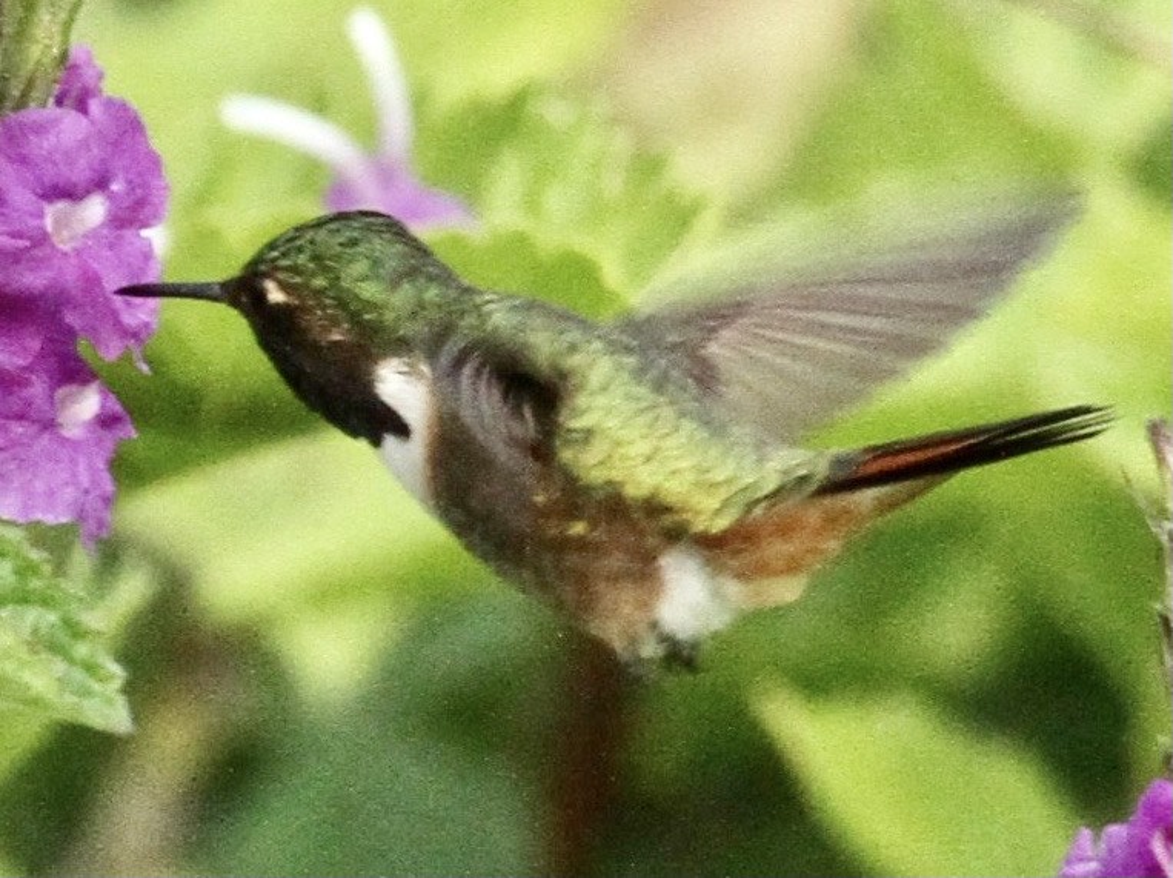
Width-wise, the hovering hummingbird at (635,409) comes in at 2.5 cm.
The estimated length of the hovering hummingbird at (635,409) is 7.2 cm.
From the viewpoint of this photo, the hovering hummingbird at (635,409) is 23.2 cm away.
